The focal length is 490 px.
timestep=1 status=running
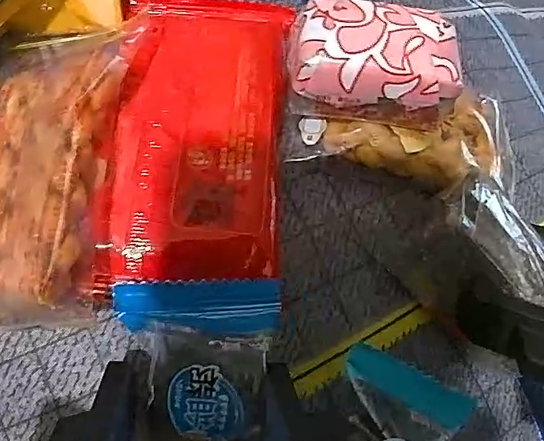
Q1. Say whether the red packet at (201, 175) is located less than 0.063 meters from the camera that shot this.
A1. No.

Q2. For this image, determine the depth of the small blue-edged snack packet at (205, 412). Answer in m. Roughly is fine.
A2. It's roughly 0.11 meters from the lens.

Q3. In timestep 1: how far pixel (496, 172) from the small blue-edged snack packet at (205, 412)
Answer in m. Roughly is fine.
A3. approx 0.13 meters

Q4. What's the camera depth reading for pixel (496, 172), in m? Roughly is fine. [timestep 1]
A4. About 0.17 meters from the camera.

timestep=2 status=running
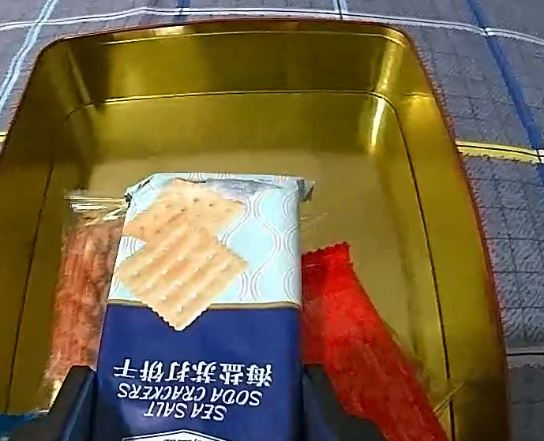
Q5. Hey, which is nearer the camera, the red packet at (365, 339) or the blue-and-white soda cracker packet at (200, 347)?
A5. It looks like the blue-and-white soda cracker packet is nearer.

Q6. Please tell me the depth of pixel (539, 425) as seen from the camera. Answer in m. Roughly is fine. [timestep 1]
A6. Its depth is about 0.15 meters.

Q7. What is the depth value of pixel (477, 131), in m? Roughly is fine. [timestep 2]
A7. The camera is 0.24 meters from pixel (477, 131).

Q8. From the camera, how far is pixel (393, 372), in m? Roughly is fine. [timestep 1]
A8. Pixel (393, 372) sits about 0.12 meters away.

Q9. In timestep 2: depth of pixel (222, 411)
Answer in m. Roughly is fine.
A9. That's 0.10 meters.

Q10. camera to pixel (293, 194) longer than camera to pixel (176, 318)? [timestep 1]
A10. Yes.

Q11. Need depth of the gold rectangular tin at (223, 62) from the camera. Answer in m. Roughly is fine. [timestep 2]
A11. Somewhere near 0.23 meters.

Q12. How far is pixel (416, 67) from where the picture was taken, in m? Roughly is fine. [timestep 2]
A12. Depth: 0.20 meters.

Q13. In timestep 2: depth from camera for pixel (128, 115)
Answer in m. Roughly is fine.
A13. That's 0.24 meters.

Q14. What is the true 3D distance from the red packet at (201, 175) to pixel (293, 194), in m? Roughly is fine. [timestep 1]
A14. Best guess: 0.03 meters.

